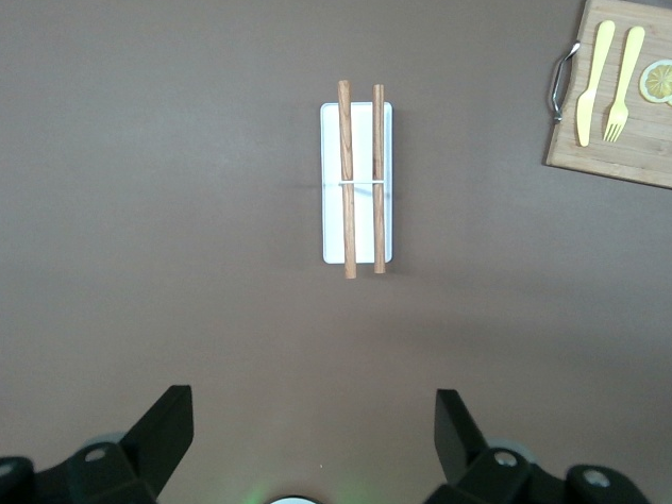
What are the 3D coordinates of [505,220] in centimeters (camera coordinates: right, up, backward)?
(26.5, 4.9, -63.9)

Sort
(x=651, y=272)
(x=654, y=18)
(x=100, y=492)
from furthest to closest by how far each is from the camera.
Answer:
(x=651, y=272)
(x=654, y=18)
(x=100, y=492)

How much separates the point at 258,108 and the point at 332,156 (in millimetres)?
134

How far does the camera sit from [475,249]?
2.118 feet

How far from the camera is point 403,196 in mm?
638

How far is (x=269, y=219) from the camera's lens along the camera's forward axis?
0.646m

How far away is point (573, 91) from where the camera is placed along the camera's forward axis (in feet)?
1.964

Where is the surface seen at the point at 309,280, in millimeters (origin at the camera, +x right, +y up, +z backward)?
(-41, -45, -657)

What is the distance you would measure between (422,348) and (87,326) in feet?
1.801

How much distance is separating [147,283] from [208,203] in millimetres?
165

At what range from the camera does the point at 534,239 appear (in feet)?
2.105

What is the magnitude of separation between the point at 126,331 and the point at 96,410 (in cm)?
15.3

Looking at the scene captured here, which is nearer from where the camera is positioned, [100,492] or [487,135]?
[100,492]

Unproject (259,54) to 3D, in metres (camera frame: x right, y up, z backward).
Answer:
(-0.113, 0.294, -0.615)

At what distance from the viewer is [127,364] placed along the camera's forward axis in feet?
2.231

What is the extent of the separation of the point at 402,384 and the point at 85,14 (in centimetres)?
74.7

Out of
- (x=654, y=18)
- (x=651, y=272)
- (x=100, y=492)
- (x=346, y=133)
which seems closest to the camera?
(x=100, y=492)

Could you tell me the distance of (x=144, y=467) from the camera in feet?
0.383

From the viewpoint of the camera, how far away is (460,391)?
67.5 cm

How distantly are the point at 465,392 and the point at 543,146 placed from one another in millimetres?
412

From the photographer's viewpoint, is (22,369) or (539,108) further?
(22,369)

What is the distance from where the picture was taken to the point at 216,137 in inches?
24.85
